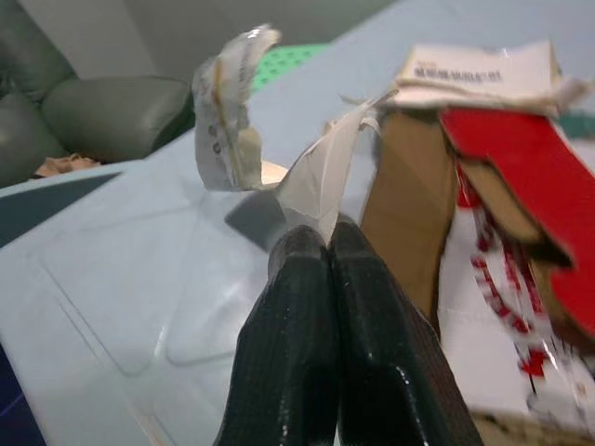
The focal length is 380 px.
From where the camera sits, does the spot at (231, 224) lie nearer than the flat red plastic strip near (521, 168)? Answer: no
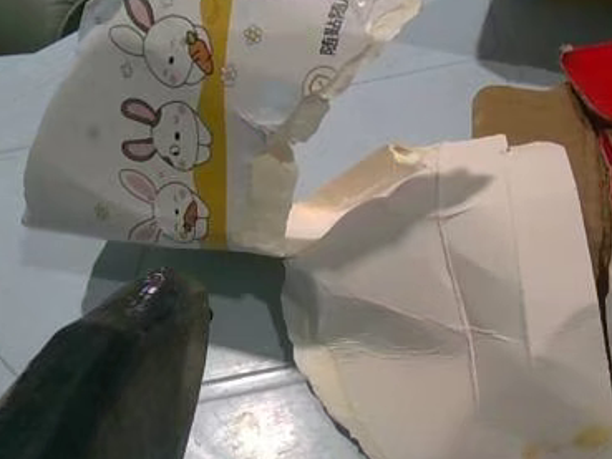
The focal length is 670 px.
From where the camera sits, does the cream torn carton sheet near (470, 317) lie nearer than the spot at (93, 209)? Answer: yes
